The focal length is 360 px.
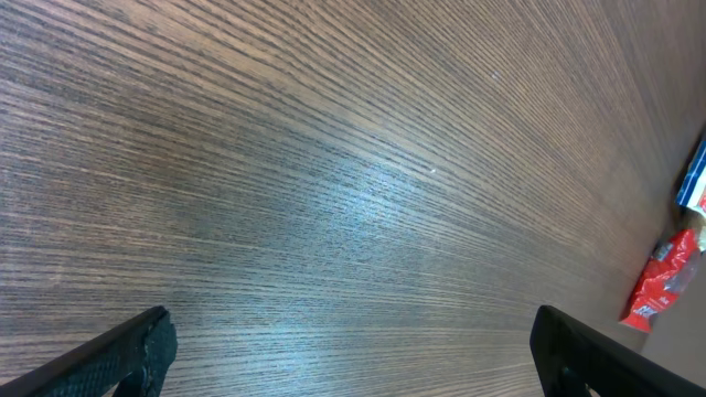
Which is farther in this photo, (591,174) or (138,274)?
(591,174)

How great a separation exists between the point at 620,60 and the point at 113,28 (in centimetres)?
33.2

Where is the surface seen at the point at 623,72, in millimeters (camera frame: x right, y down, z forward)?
(218, -103, 286)

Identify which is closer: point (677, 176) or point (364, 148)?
point (364, 148)

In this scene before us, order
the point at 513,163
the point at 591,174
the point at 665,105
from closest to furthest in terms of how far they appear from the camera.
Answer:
the point at 513,163
the point at 591,174
the point at 665,105

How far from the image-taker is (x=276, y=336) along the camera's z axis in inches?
5.92

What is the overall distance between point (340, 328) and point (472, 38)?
0.15 metres

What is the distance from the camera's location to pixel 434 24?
154 millimetres

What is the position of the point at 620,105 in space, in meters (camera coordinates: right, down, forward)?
(0.225, -0.080, 0.300)

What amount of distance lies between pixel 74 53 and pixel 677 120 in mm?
555

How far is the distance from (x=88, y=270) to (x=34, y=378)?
50 mm

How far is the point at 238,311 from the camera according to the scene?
13.7 centimetres

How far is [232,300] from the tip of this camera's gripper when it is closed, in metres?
0.06

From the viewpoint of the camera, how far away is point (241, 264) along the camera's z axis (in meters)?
0.13

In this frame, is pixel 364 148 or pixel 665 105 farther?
pixel 665 105

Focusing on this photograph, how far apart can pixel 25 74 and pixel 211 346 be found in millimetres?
101

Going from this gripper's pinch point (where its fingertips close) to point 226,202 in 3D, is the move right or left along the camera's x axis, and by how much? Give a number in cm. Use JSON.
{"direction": "left", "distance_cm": 4.2}

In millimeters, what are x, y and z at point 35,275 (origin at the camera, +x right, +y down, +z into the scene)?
(-86, 21, 96)

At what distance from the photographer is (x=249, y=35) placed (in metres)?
0.11

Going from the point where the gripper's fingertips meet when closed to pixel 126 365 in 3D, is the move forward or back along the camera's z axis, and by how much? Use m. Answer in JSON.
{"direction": "back", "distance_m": 0.019}

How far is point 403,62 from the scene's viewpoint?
15.0 centimetres

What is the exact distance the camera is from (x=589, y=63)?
24.8 cm

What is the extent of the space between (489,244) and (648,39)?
235 millimetres

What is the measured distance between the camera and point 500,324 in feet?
0.91

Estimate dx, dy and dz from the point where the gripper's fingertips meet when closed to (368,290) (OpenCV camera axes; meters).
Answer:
(0.008, 0.011, 0.082)

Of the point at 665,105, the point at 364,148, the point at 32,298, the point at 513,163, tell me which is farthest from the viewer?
the point at 665,105

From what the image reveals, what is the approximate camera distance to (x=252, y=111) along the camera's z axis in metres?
0.12
